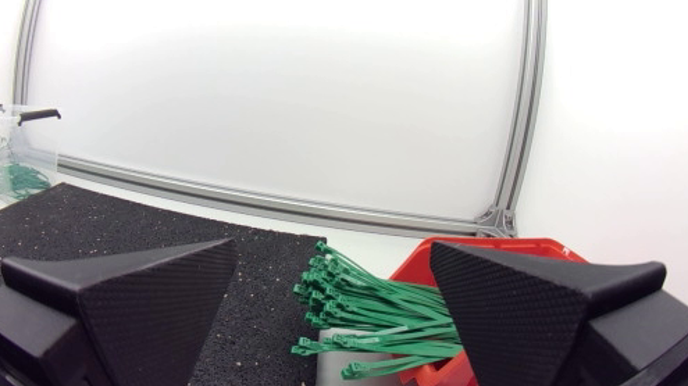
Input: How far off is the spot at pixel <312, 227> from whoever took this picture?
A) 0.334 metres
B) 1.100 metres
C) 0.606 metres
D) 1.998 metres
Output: C
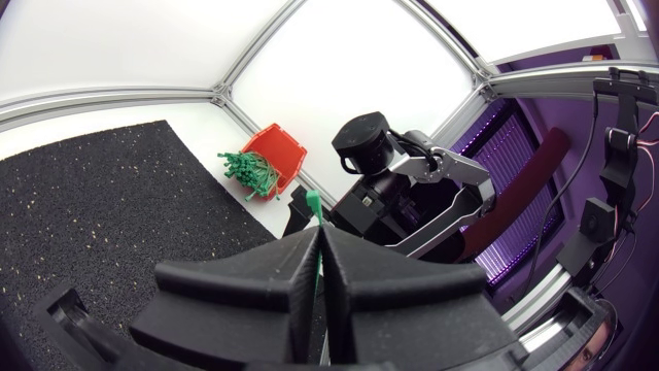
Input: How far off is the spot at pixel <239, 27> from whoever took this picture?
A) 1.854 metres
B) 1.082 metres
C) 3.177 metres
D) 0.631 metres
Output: D
